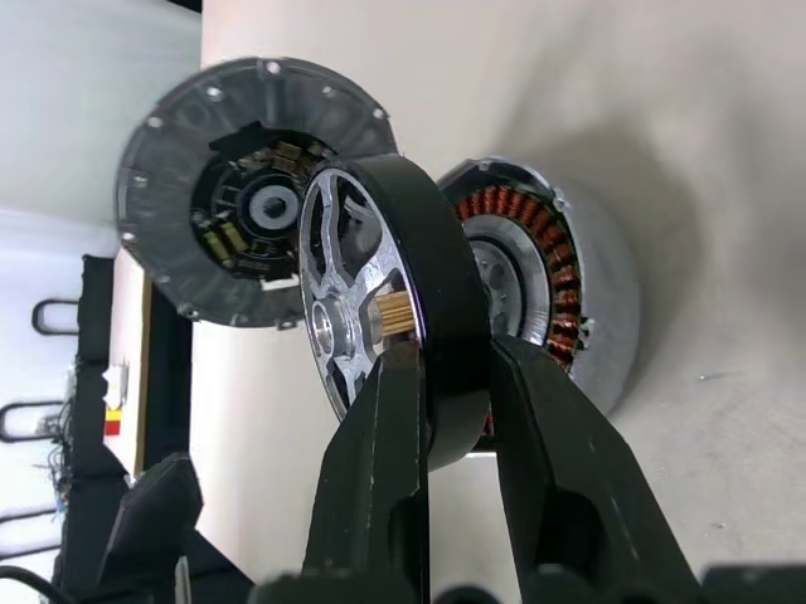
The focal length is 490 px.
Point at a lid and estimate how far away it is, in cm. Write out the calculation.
Position in the image: (253, 208)
Endpoints: (172, 303), (309, 63)
Size in pixels = sqrt((309 - 172)^2 + (303 - 63)^2) = 276 px
Actual size ≈ 7.9 cm
Depth = focal length * actual size / size in pixels = 490 * 7.9 / 276 = 14.0 cm
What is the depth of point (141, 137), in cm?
12.0
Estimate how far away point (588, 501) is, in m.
0.061
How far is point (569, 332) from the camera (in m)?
0.130
